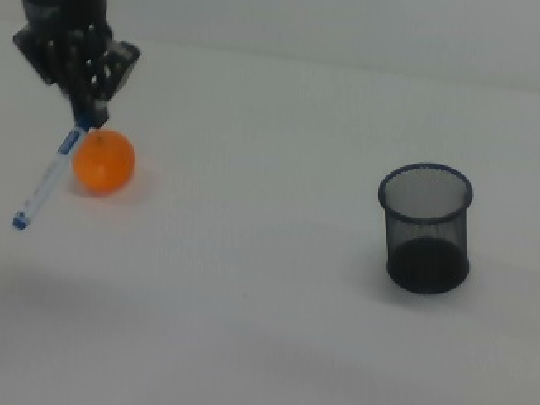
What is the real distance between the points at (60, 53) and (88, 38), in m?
0.042
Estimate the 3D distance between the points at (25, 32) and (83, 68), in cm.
7.6
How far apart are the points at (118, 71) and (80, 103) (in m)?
0.085
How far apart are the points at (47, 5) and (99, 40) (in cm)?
6.0
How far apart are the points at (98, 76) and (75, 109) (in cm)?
4.4
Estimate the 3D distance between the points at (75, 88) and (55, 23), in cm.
10.4
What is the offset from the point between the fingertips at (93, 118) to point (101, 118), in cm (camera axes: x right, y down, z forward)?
1.1, 0.0, -1.9
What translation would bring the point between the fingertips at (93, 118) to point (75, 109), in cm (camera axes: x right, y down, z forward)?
-1.6, -0.8, -1.3
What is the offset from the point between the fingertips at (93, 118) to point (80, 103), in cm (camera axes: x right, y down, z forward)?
-1.1, -1.5, -1.4
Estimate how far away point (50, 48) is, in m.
0.925
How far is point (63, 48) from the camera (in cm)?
92.9
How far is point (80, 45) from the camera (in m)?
0.910
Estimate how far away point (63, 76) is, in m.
0.953
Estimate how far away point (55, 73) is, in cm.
96.5
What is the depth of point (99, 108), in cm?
96.3
